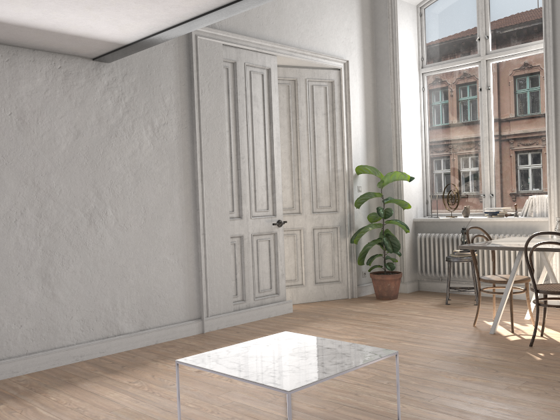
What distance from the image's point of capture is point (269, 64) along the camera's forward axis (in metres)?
6.39

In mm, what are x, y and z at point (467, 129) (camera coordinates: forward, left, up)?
(7391, -2348, 1005)

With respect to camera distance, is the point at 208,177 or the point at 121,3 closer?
the point at 121,3

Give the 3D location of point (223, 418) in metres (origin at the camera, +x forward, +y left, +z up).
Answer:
(3.36, 0.32, -1.19)

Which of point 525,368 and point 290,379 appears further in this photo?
point 525,368

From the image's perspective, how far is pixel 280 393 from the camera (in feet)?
12.3

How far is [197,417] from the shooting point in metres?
3.39

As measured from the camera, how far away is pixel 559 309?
20.0ft

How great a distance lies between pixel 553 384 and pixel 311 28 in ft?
15.4

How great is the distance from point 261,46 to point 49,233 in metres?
2.99

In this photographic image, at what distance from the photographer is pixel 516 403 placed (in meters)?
3.42

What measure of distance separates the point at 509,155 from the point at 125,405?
5.33 metres

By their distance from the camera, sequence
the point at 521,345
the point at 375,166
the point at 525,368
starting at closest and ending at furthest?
the point at 525,368
the point at 521,345
the point at 375,166

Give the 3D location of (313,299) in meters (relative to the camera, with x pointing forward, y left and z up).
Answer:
(7.09, -0.40, -1.08)

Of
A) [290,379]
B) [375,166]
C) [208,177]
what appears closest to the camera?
[290,379]

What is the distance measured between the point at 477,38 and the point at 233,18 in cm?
315

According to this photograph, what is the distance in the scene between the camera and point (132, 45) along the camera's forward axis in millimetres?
4496

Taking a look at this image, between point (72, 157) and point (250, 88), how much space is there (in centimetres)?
215

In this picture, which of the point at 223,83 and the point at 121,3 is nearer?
the point at 121,3

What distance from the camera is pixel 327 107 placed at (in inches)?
282

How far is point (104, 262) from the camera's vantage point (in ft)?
16.2

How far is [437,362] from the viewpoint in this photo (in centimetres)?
432

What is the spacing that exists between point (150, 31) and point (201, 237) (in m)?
2.09
